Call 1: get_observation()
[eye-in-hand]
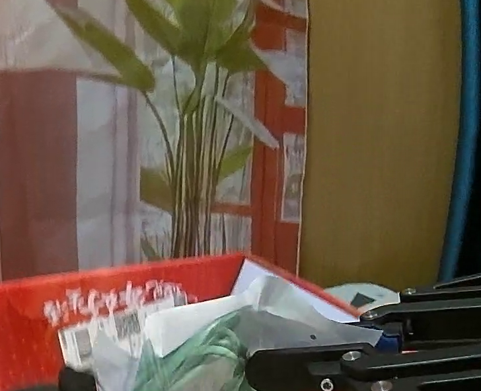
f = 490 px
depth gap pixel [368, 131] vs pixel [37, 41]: 27.5 centimetres
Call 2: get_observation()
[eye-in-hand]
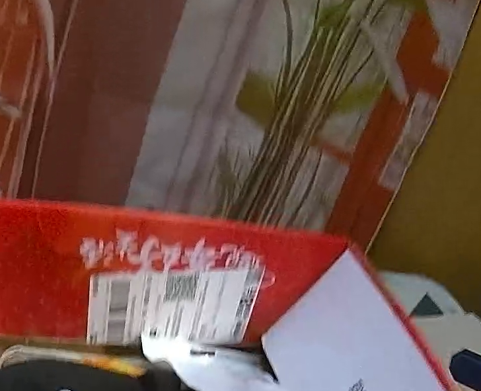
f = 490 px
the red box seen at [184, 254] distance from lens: 33.1 centimetres
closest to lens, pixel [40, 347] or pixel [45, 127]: Pixel [40, 347]
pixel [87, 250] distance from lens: 29.9 centimetres
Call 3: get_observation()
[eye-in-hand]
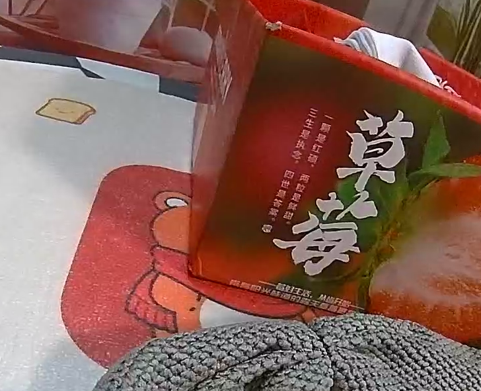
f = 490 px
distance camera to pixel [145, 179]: 31.4 centimetres
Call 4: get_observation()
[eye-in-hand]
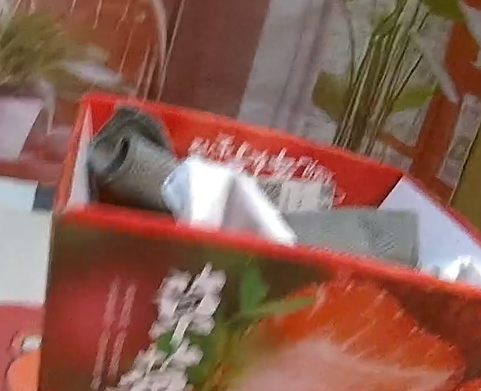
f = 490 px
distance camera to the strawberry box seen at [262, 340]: 22.8 centimetres
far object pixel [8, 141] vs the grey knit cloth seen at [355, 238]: Pixel [8, 141]
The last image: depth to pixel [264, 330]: 22.5 centimetres
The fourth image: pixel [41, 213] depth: 44.6 centimetres
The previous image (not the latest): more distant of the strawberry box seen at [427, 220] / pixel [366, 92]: The strawberry box seen at [427, 220]
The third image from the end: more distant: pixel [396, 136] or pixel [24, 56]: Pixel [396, 136]
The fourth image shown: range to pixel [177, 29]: 60.3 centimetres
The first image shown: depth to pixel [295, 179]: 83.5 centimetres
